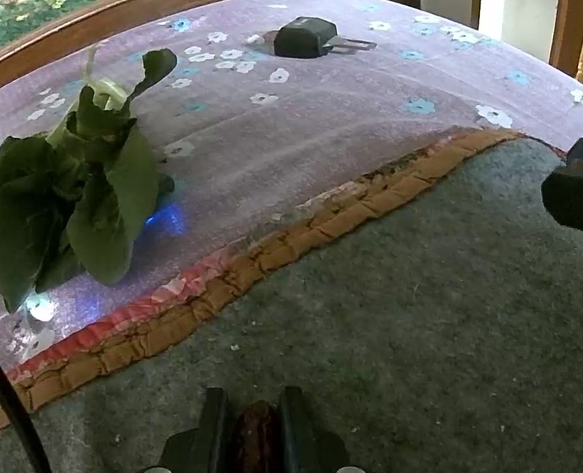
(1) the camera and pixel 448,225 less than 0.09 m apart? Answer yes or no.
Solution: no
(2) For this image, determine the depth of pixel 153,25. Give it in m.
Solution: 0.454 m
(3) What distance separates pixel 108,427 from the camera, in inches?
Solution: 4.4 in
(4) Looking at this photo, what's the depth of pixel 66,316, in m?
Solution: 0.153 m
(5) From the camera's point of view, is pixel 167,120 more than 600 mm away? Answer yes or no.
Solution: no
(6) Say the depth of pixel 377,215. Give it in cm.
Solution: 16.7 cm
